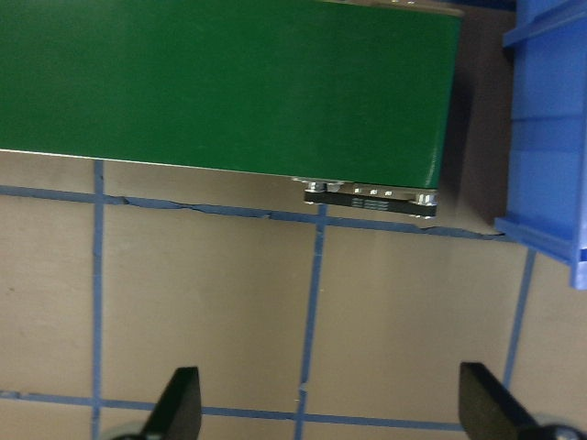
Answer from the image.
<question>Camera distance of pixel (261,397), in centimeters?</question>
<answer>Roughly 49.8 cm.</answer>
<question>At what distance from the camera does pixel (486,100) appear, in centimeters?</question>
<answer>Roughly 44.1 cm.</answer>
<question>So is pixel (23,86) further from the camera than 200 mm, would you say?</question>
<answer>Yep.</answer>
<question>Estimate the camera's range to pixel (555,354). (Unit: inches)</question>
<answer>Roughly 19.6 in.</answer>
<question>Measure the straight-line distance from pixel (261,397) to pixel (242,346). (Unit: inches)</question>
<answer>Roughly 2.6 in.</answer>
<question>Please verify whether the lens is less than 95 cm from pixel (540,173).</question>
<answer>Yep.</answer>
